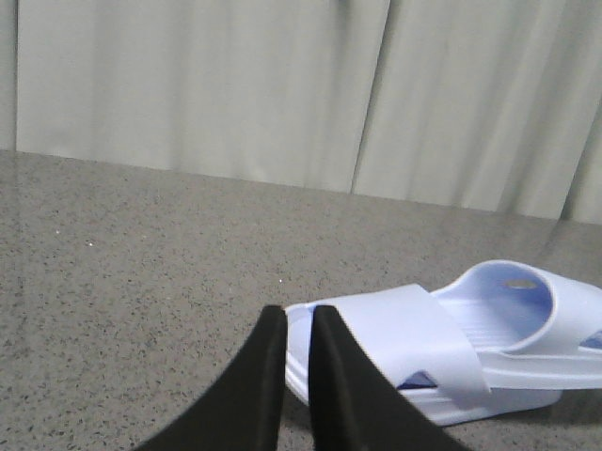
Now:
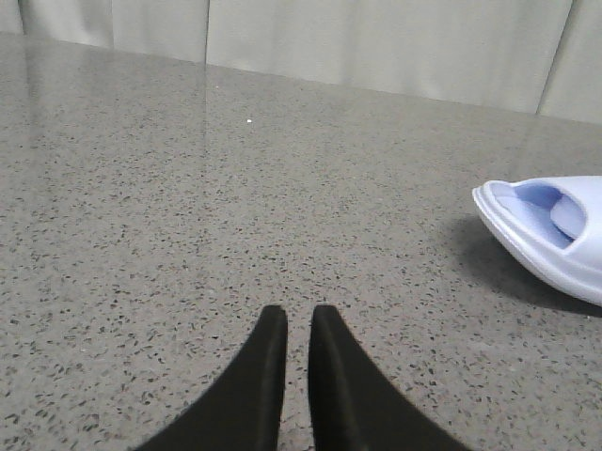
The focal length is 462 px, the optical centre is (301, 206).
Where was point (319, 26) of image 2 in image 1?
[143, 115]
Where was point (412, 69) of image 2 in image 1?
[239, 155]
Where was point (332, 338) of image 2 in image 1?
on the gripper
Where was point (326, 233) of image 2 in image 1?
[127, 383]
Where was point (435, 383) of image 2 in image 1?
out of view
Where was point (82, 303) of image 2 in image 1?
out of view
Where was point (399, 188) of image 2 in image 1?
[213, 305]
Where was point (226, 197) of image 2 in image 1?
[15, 352]
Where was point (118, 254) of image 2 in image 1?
out of view
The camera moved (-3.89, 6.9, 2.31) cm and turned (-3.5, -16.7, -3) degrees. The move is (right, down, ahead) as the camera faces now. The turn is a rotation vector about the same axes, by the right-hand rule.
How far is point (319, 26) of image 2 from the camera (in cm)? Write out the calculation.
Same point in image 1: (143, 115)
Lens distortion: small
With the camera's turn undone = (143, 115) rotated by (3.5, 16.7, 3) degrees = (288, 86)
Parallax in y = 86 − 26 = 60 px
Pixels from centre = 86 − 206 = -120 px
Depth = (focal length × move down − pixels from centre × move ahead) / parallax = (462 × 6.9 − (-120) × 2.31) / 60 = (3187.8 − (-277.2)) / 60 = 3465 / 60 = 57.8 cm
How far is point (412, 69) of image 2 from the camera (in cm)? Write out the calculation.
Same point in image 1: (239, 155)
Lens distortion: small
With the camera's turn undone = (239, 155) rotated by (3.5, 16.7, 3) degrees = (378, 126)
Parallax in y = 126 − 69 = 57 px
Pixels from centre = 126 − 206 = -80 px
Depth = (focal length × move down − pixels from centre × move ahead) / parallax = (462 × 6.9 − (-80) × 2.31) / 57 = (3187.8 − (-184.8)) / 57 = 3372.6 / 57 = 59.2 cm
